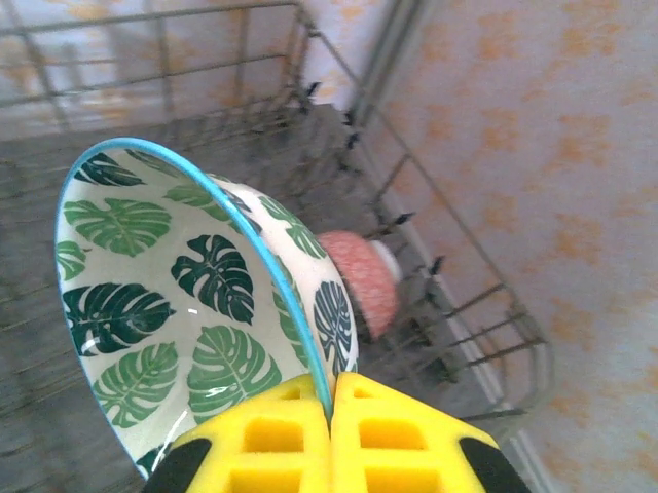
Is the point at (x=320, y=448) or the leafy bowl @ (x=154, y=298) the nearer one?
The point at (x=320, y=448) is closest.
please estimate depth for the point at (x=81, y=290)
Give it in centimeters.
Roughly 14.5 cm from the viewpoint.
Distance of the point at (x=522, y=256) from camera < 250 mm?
no
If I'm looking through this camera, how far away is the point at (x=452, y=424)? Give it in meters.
I'd estimate 0.068 m.
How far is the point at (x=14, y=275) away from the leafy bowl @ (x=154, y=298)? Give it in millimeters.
I get 329 mm.
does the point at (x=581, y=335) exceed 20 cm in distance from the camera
yes
